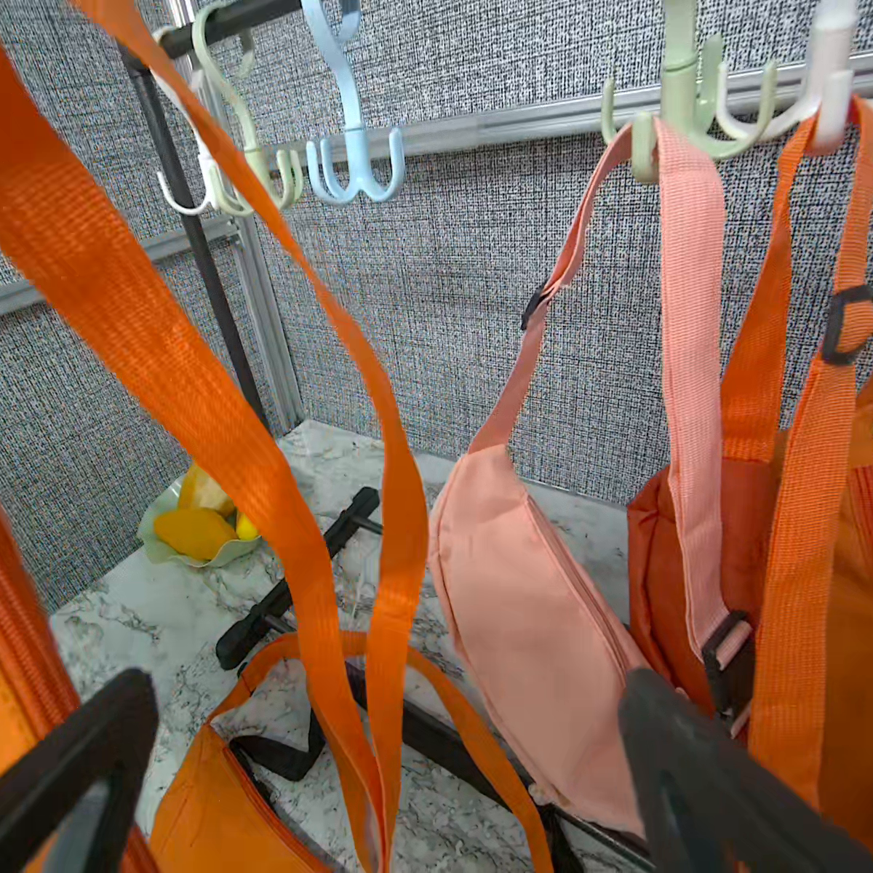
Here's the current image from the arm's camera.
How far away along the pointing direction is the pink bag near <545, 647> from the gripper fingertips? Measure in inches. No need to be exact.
Close to 8 in.
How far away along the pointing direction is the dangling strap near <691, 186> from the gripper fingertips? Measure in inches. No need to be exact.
Close to 7 in.
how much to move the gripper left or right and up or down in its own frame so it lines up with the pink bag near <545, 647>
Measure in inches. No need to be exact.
Move 5 in to the right and 9 in down.
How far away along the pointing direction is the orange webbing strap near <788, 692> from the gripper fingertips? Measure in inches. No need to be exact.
Close to 4 in.
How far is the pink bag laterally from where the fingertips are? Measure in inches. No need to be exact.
From here, 5 in to the right.
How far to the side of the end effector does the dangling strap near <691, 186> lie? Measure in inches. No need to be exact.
Just about 5 in to the right.
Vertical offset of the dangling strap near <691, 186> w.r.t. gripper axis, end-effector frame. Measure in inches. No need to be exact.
Shift 3 in up to line up.
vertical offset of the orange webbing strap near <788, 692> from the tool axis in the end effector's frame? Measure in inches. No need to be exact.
The gripper should go 6 in down.
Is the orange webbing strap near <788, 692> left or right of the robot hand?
It's right for the orange webbing strap near <788, 692>.
